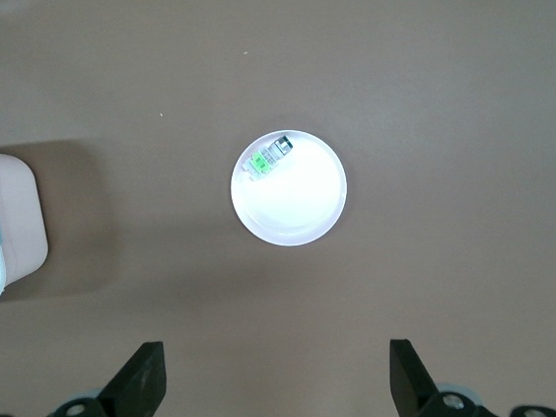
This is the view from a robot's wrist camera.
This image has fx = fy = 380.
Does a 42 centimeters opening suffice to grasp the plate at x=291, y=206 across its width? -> Yes.
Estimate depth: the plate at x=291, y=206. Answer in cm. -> 63 centimeters.
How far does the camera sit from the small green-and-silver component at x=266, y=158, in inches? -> 23 inches.
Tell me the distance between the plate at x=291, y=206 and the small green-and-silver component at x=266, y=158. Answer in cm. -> 9 centimeters.
